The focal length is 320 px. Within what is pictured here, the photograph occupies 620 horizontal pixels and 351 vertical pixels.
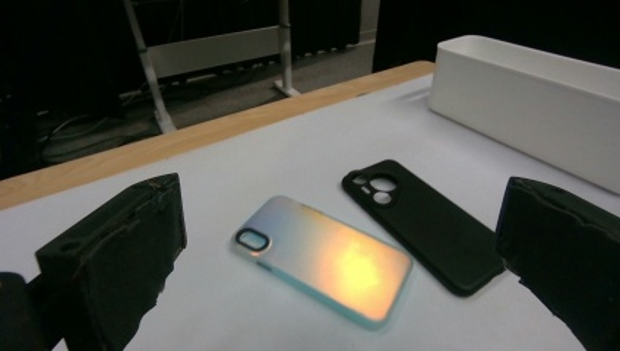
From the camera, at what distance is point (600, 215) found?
6.9 centimetres

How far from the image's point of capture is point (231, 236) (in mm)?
289

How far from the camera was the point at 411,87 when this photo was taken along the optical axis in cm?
55.4

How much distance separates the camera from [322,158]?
384 mm

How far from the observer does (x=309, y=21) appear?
2.323 meters

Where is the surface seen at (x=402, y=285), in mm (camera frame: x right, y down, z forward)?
(73, 86, 248)

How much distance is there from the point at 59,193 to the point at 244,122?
0.829 feet

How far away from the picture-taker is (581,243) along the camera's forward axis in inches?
2.65

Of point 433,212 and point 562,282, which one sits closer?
point 562,282

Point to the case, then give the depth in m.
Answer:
[326, 258], 0.265 m

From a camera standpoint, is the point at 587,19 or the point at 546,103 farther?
the point at 587,19

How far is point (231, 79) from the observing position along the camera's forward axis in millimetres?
2134

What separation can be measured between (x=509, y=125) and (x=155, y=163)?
433 millimetres

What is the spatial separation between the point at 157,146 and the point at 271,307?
299mm

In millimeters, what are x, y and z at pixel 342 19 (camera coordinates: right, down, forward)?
(258, -1224, 2477)

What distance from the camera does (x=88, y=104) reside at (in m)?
1.507

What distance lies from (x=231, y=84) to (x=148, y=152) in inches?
70.36

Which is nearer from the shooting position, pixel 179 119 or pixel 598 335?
pixel 598 335
